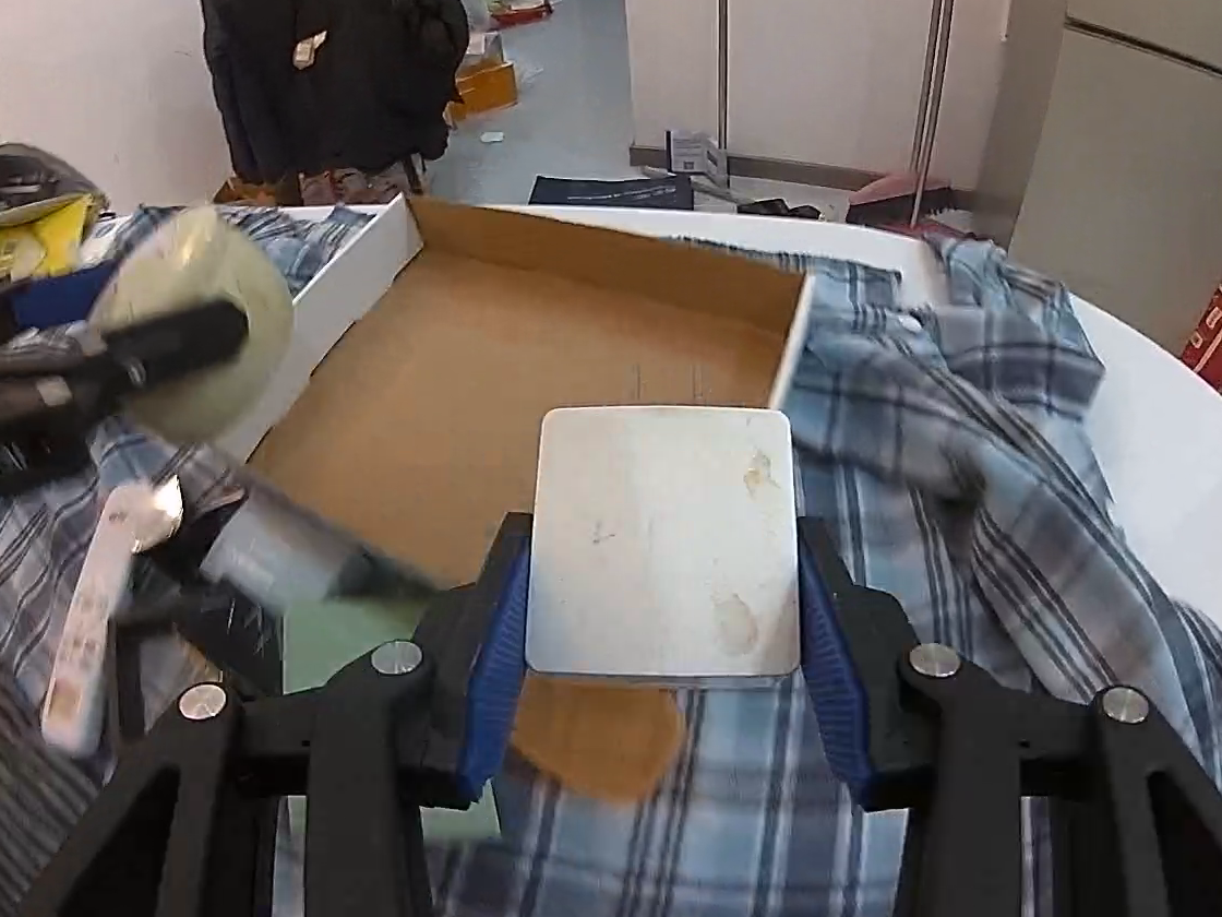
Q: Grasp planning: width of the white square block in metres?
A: 0.044 m or so.
